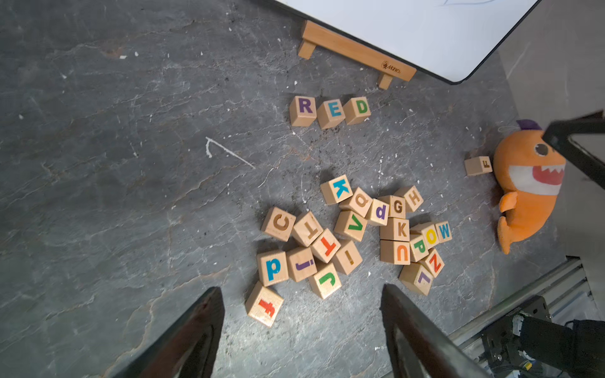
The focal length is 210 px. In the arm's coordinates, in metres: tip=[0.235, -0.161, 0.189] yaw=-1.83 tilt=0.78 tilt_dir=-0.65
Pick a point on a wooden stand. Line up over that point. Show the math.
Wooden stand: pixel (318, 36)
Going straight down, the gripper lands at: (249, 261)
Gap right in the image ≈ 0.069 m
Gap up in the image ≈ 0.277 m
Image right, in the arm's axes = (cos(yaw), sin(yaw)) = (cos(-1.83), sin(-1.83)) = (-0.256, -0.967)
Image up, in the arm's axes = (-sin(yaw), cos(yaw)) = (0.967, -0.256)
Move = gap right · image right + gap up · image up = 0.069 · (-0.256, -0.967) + 0.277 · (0.967, -0.256) = (0.250, -0.138) m
Goal = tip + move = (0.235, -0.161) + (0.250, -0.138) = (0.485, -0.299) m
Distance to move = √(0.250² + (-0.138)²) = 0.286 m
Lined up to begin with (within 0.02 m)? 0.286 ≥ 0.02, so no
